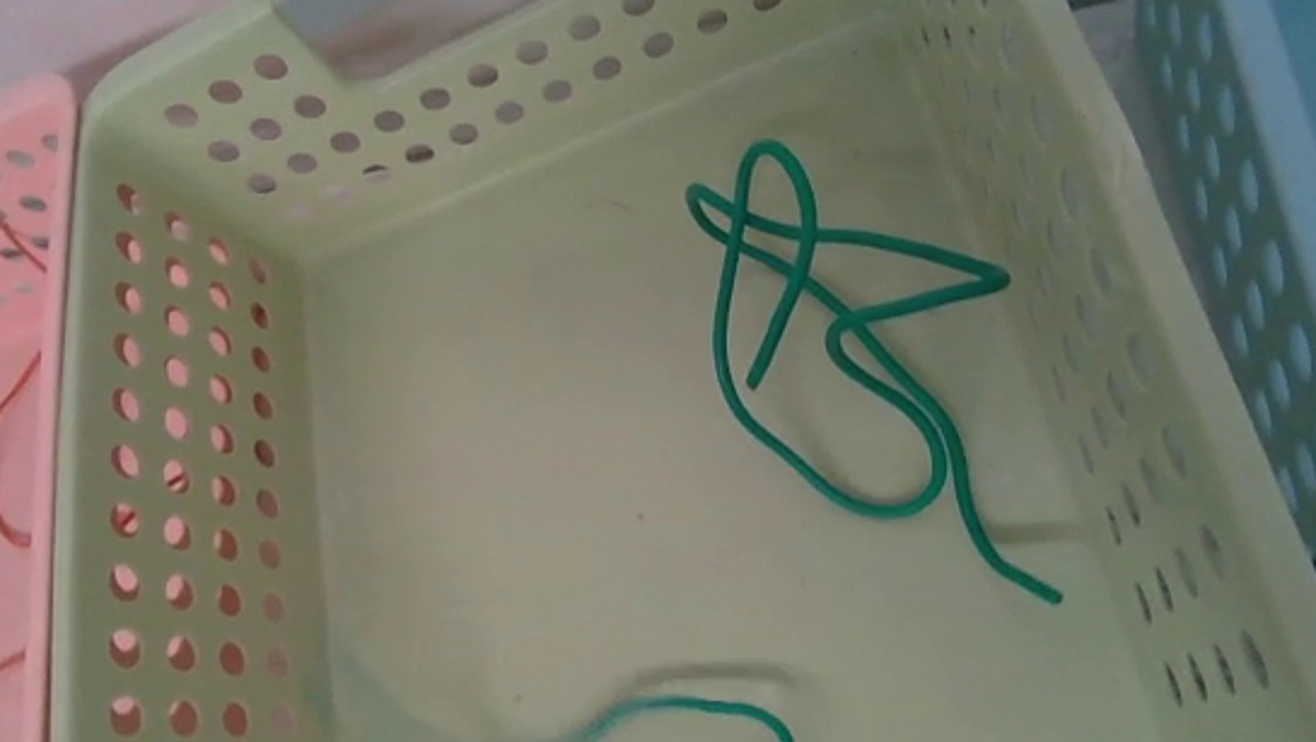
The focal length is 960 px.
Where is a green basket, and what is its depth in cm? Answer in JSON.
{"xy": [194, 371], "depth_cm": 25.3}
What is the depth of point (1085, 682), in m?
0.19
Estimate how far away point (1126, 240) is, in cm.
13.5
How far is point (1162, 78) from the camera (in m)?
0.17
